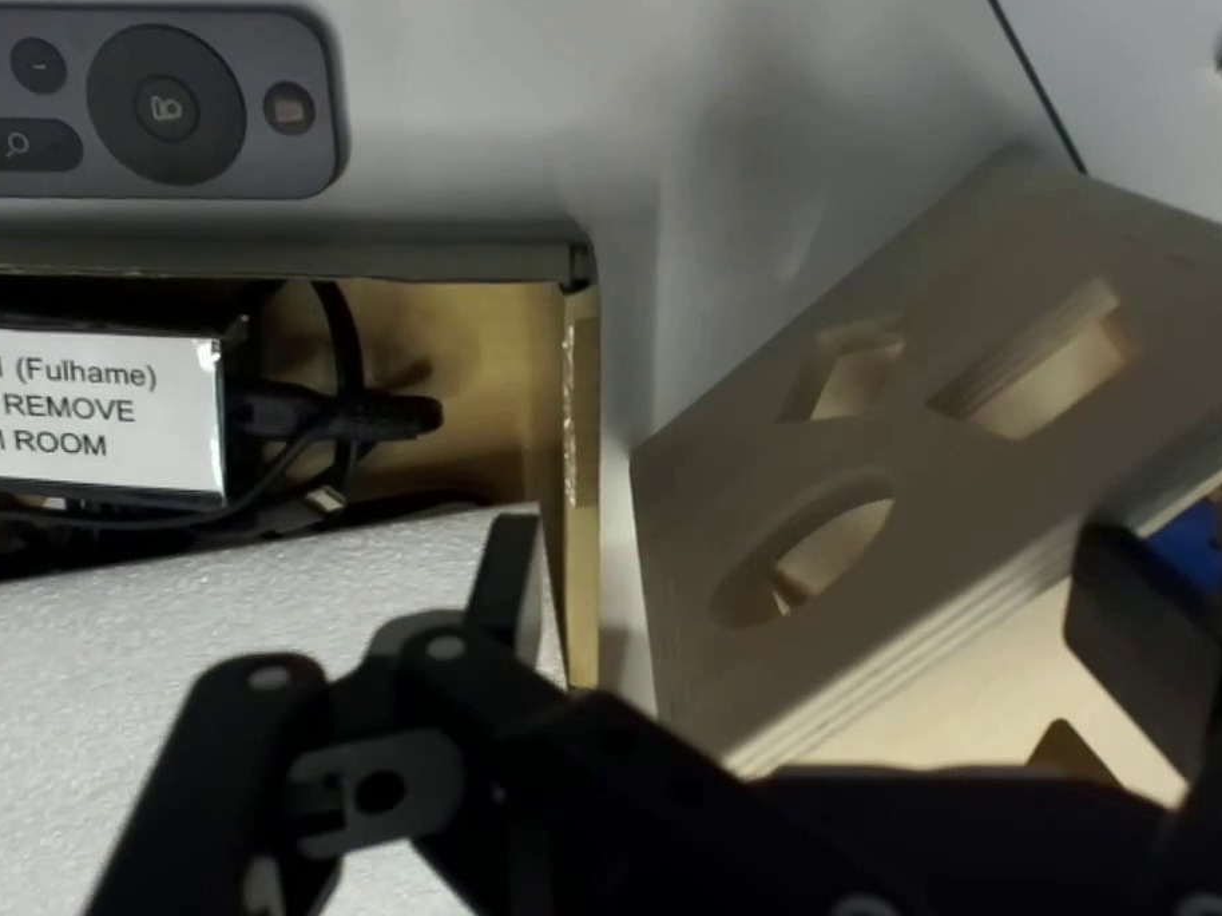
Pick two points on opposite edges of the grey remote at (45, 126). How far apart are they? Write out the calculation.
Physical span ≈ 4.6 cm
Edges: (45, 196), (47, 8)
Span in pixels = √((47 − 45)² + (196 − 8)²) = 188 px
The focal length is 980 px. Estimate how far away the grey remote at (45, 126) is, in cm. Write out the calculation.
Distance from the camera = focal length × physical span / span in pixels = 980 × 4.6 / 188 = 24.0 cm
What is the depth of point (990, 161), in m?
0.273
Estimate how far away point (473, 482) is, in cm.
30.3
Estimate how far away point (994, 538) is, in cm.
17.1
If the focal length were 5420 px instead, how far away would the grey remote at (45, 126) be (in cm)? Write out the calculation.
Distance from the camera = focal length × physical span / span in pixels = 5420 × 4.6 / 188 = 132.6 cm
